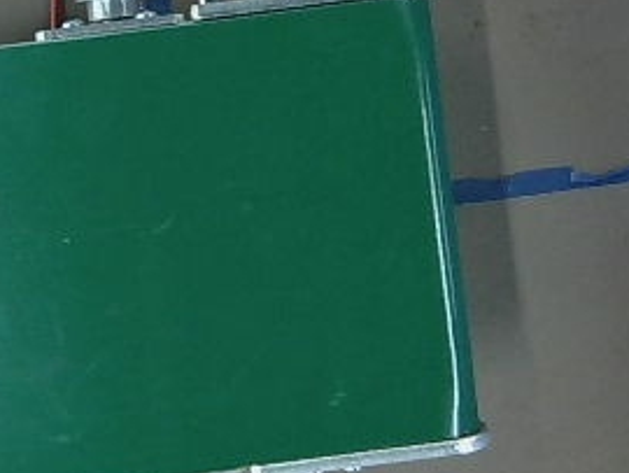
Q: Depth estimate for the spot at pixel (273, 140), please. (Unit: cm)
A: ~36.4 centimeters
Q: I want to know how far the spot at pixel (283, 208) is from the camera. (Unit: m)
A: ~0.367 meters
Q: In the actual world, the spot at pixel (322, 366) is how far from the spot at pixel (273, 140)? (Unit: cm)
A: ~7.9 centimeters
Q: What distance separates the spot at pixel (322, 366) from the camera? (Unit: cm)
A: ~37.6 centimeters
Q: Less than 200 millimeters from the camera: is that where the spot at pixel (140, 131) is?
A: no
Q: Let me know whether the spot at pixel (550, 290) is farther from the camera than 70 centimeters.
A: no
